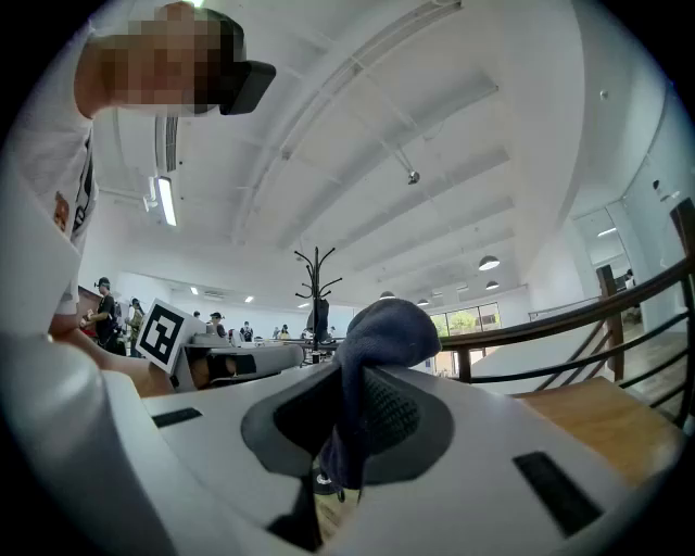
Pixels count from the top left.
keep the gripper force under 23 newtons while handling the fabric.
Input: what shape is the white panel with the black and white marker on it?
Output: it's roughly square and flat.
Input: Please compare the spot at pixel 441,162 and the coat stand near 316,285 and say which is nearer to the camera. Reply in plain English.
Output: Pretty sure it's the coat stand near 316,285.
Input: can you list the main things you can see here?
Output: there's a dark blue cloth in the gripper, a coat stand, a curved railing, a black and white marker, some hanging lamps and several people.
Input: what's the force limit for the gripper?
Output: 23 newtons
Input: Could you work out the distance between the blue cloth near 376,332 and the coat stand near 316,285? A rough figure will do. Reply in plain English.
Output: It comes to 147 cm.
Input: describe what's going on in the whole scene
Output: a gripper is holding a dark blue cloth in a big white room with a beamed ceiling. someone with a blurred face is close by on the left, next to a white device with a square marker. further back there are more people, a coat stand and windows, with a dark curved railing on the right.
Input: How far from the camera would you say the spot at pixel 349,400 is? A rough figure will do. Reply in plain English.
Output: The camera is 10 cm from the spot at pixel 349,400.
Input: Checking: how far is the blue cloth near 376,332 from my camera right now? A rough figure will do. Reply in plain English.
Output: About 11 cm.
